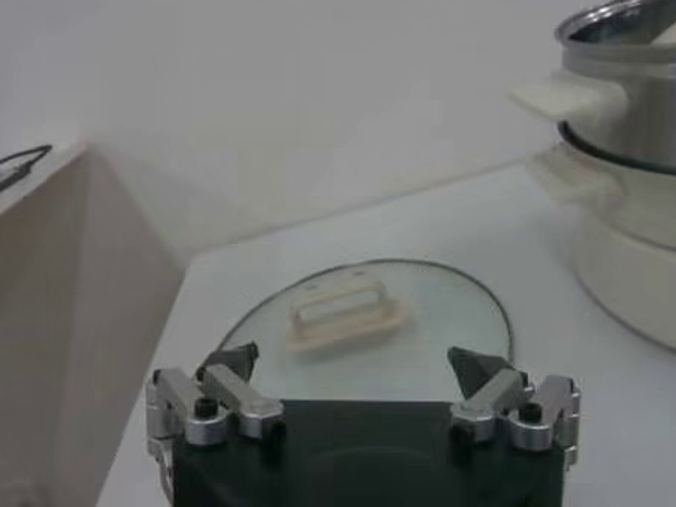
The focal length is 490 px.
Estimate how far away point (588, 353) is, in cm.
37.2
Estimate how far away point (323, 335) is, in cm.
42.3
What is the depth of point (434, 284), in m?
0.495
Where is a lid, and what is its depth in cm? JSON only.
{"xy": [355, 332], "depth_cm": 41.9}
